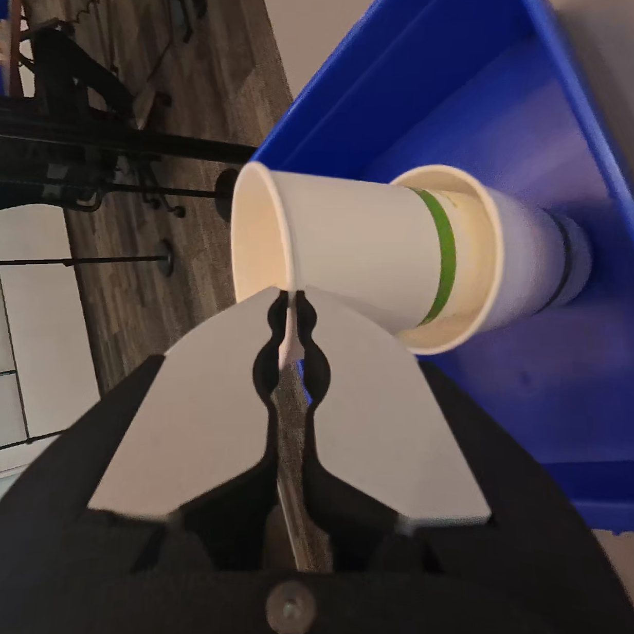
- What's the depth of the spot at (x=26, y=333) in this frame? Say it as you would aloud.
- Four thousand forty-eight millimetres.
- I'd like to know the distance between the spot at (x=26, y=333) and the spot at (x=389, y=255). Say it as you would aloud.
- Four thousand nine hundred twelve millimetres.
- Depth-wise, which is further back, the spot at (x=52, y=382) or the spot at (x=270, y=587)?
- The spot at (x=52, y=382).
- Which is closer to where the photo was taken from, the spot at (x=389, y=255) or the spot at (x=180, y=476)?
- The spot at (x=180, y=476).
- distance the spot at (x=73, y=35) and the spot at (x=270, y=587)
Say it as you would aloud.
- Four thousand eight hundred fifty-seven millimetres.
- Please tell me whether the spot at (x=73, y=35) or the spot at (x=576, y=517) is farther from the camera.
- The spot at (x=73, y=35).
